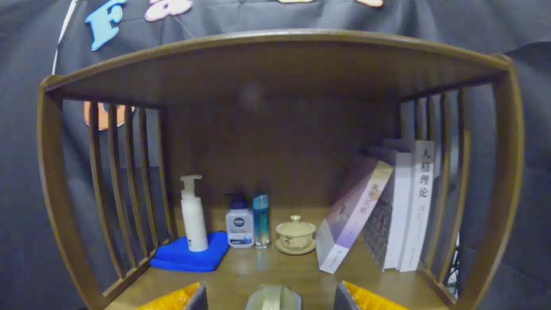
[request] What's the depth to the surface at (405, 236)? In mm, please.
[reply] 376
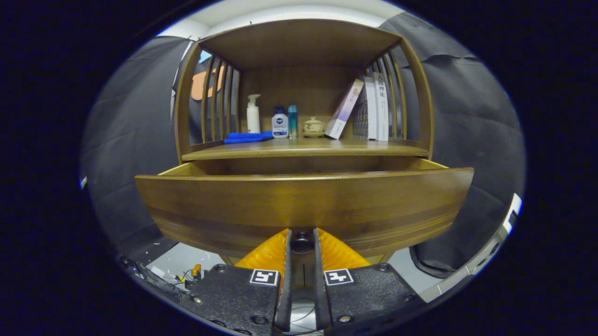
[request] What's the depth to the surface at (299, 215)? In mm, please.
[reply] 135
